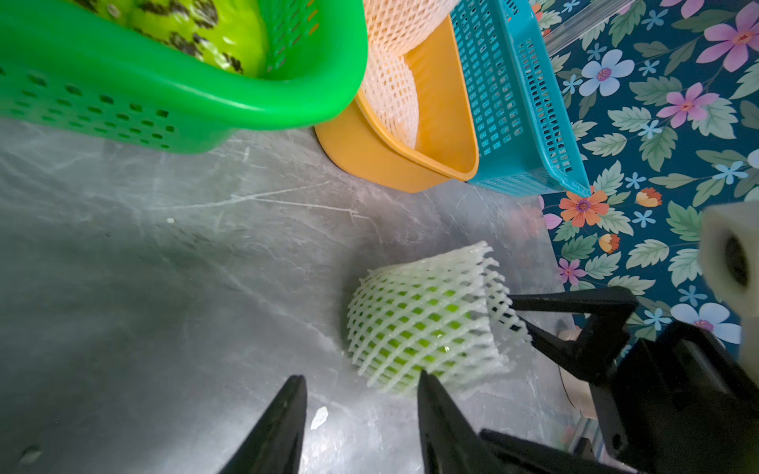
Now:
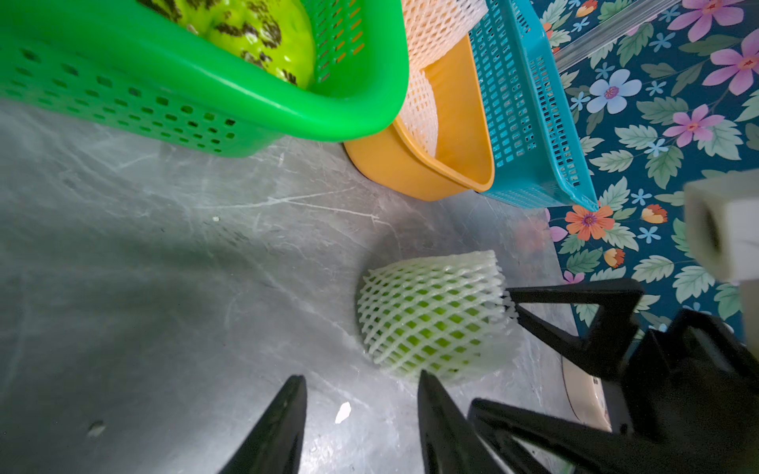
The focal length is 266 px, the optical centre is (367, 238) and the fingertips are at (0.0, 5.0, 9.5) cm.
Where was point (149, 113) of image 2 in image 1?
[68, 106]
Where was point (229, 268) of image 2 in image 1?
[187, 272]
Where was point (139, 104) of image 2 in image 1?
[51, 95]
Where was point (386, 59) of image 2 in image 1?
[341, 36]
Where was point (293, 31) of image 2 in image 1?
[233, 9]
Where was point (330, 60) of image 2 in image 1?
[286, 43]
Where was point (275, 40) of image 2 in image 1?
[210, 19]
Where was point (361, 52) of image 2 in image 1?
[316, 31]
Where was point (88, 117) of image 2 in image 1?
[8, 114]
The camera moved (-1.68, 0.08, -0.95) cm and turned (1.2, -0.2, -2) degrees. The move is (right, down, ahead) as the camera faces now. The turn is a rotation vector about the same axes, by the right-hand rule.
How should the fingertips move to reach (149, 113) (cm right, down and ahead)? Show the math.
In image 1: (68, 106)
Lens distortion: small
With the camera's turn undone = (68, 106) rotated by (-1.2, 0.2, 2) degrees = (78, 103)
Shift in x = 78 - 149 = -71 px
Pixels from centre = 78 - 367 = -289 px
Depth = (focal length · move right - pixels from centre · move ahead) / shift = (266 · (-1.68) - (-289) · (-0.95)) / (-71) = (-446.88 - 274.55) / (-71) = -721.43 / (-71) = 10.2 cm
Right of the camera ≈ -8.4 cm
Down from the camera ≈ -4.5 cm
Offset = (right, down, depth) - fingertips = (-8.4, -4.5, 10.2) - (0.0, 5.0, 9.5) = (-8.4, -9.5, 0.7) cm
Would closing now pinch that exact spot? no
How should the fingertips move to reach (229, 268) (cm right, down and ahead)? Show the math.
In image 1: (187, 272)
Lens distortion: small
With the camera's turn undone = (187, 272) rotated by (-1.2, 0.2, 2) degrees = (187, 271)
Shift in x = 187 - 229 = -42 px
Pixels from centre = 187 - 367 = -180 px
Depth = (focal length · move right - pixels from centre · move ahead) / shift = (266 · (-1.68) - (-180) · (-0.95)) / (-42) = (-446.88 - 171) / (-42) = -617.88 / (-42) = 14.7 cm
Right of the camera ≈ -7.6 cm
Down from the camera ≈ 1.5 cm
Offset = (right, down, depth) - fingertips = (-7.6, 1.5, 14.7) - (0.0, 5.0, 9.5) = (-7.6, -3.5, 5.2) cm
Would closing now pinch that exact spot? no
